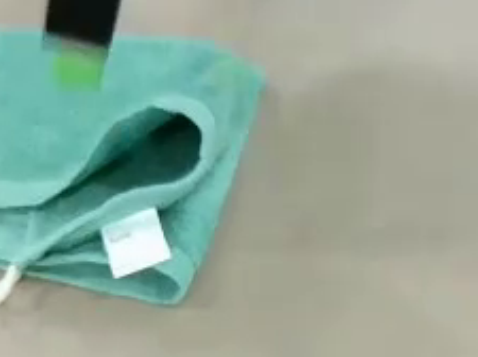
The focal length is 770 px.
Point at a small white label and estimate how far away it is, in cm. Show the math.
Location: (137, 243)
Edges: (107, 253), (163, 233)
Size in the image = sqrt((163 - 107)**2 + (253 - 233)**2) = 59 px
True size ~ 3.3 cm
Distance = focal length * true size / size in the image = 770 * 3.3 / 59 = 43.1 cm
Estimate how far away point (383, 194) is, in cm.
47.0
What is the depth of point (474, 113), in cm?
50.9
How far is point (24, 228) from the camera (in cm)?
44.7
